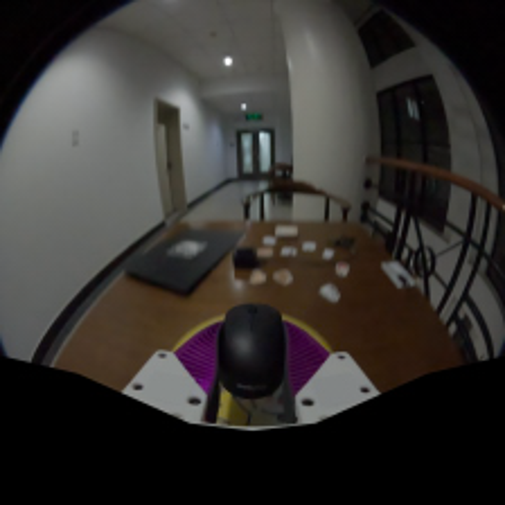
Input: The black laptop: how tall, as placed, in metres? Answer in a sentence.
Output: As it sits, the black laptop is 0.017 m tall.
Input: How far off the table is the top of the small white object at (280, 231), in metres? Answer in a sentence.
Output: Measured up from the table, the highest point of the small white object at (280, 231) is at 0.018 m.
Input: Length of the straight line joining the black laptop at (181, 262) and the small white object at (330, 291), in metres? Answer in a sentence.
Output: The direct distance between the black laptop at (181, 262) and the small white object at (330, 291) works out to 0.328 m.
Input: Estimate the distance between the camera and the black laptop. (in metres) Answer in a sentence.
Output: The camera is separated from the black laptop by 0.438 m.
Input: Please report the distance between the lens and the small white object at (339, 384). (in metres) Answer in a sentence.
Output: The camera sees the small white object at (339, 384) at a depth of 0.068 m.
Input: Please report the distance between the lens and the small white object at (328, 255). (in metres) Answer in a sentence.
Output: Looking through the camera, the small white object at (328, 255) is about 0.469 m away.
